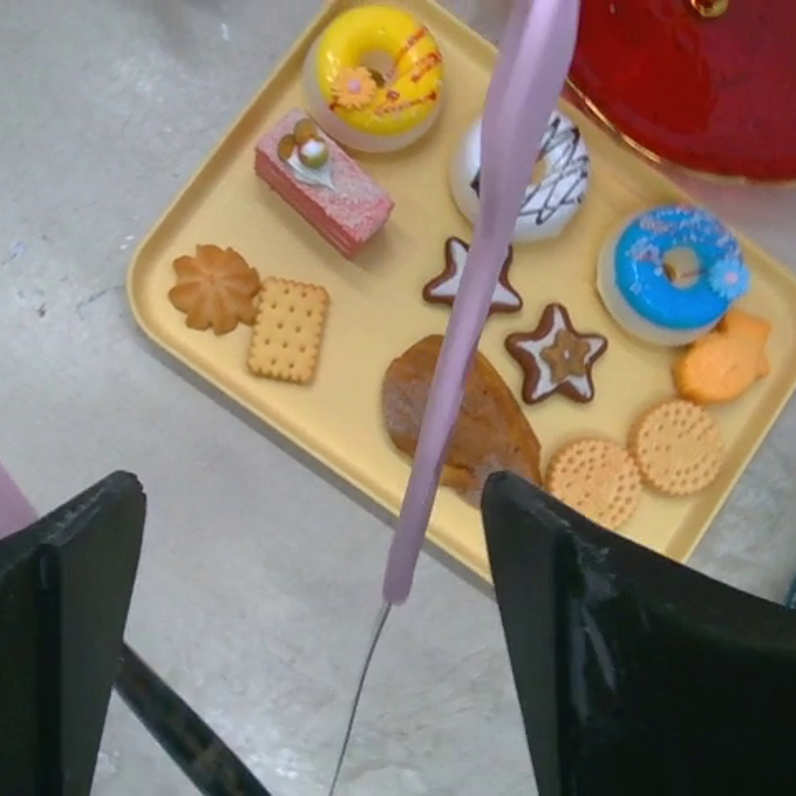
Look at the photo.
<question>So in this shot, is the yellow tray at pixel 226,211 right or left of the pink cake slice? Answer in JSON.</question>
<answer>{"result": "left"}</answer>
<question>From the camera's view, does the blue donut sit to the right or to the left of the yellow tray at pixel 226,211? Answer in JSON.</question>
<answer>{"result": "right"}</answer>
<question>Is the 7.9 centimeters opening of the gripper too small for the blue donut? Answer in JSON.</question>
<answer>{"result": false}</answer>
